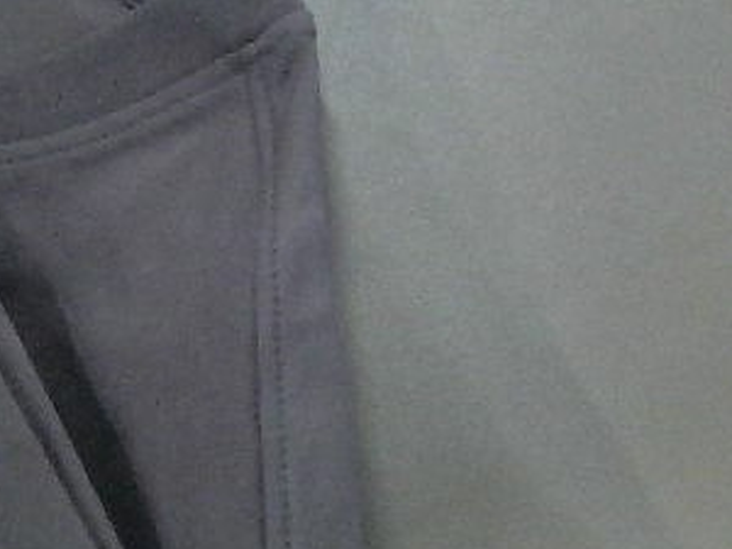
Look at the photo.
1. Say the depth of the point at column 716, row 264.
22.8 cm
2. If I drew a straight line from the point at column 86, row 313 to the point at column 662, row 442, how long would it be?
11.5 cm
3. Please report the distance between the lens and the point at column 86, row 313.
22.3 cm
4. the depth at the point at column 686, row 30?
23.5 cm
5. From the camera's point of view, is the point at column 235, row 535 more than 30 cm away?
no
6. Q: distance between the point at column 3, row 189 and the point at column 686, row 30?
14.0 cm
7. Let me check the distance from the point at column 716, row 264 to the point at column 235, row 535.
10.6 cm
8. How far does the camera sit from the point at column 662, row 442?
22.2 cm
